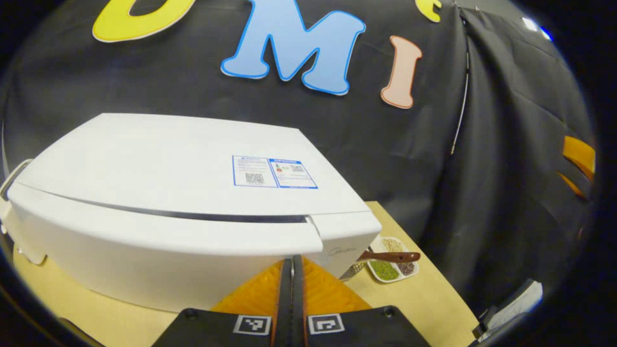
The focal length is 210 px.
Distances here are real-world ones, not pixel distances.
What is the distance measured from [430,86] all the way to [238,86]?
691 mm

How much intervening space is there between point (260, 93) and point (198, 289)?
46.4cm

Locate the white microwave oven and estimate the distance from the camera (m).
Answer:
(168, 189), 0.148 m

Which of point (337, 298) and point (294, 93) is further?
point (294, 93)

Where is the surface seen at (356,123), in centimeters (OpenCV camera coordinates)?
(14.9, -17.1, 59.9)

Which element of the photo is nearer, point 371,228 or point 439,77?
point 371,228

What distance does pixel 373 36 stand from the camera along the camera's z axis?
0.474 metres

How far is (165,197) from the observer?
0.458ft

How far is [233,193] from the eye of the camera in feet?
0.573

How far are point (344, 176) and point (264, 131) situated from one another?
39.4 centimetres

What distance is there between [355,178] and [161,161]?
0.605 meters

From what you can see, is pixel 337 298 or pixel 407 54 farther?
pixel 407 54

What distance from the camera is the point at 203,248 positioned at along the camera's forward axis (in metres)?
0.119

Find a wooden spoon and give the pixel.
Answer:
(391, 256)

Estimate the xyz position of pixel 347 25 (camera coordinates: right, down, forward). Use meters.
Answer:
(0.125, -0.473, 0.428)

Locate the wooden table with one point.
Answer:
[432,305]

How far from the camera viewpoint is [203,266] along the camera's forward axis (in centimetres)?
12.7

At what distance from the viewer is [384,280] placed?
40.4 cm

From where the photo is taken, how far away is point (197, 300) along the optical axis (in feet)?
0.542

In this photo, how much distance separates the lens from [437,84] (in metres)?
0.632
